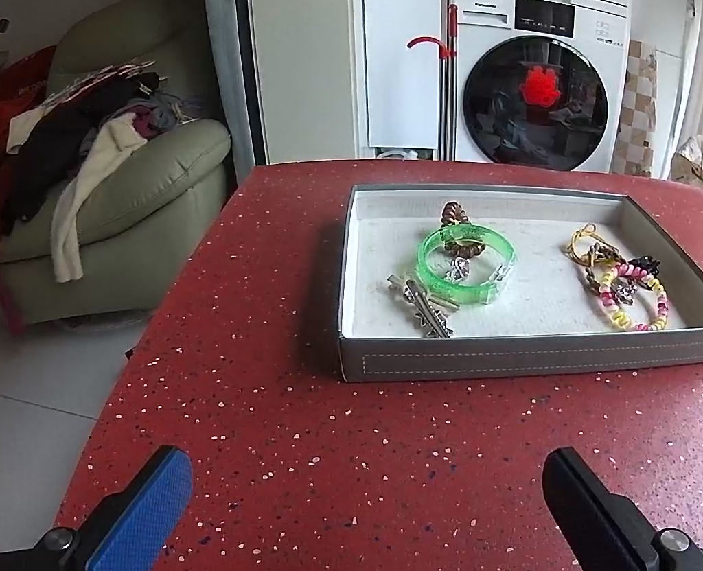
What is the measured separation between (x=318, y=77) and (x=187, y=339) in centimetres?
91.5

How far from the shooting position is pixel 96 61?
4.001 ft

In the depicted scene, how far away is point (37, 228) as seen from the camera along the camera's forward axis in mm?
857

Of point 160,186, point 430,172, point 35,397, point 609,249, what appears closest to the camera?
point 609,249

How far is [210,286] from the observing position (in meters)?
0.342

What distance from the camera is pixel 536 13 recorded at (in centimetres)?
101.3

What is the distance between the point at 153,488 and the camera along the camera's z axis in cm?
8.3

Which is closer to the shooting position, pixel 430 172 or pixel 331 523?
pixel 331 523

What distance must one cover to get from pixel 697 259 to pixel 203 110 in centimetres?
131.1

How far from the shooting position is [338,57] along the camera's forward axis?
963 millimetres

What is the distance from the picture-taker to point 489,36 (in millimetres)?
1090

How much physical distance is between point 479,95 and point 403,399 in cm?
124.2

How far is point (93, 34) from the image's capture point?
1.195 meters

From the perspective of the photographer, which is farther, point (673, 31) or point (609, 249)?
point (673, 31)

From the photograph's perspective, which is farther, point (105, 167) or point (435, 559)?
point (105, 167)

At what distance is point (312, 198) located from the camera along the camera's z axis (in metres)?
0.465

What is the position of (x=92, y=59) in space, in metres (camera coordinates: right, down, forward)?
(-0.979, -0.883, 1.218)

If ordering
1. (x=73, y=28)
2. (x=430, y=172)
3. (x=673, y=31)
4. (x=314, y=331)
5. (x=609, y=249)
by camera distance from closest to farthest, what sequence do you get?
(x=314, y=331), (x=609, y=249), (x=430, y=172), (x=673, y=31), (x=73, y=28)

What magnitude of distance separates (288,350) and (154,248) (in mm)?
810

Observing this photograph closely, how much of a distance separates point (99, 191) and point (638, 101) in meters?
1.668

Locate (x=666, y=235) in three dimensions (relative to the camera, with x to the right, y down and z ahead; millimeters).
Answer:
(285, -54, 307)

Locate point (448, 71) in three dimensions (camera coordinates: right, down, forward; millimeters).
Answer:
(255, -587, 1023)

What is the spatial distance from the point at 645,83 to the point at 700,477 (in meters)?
1.499
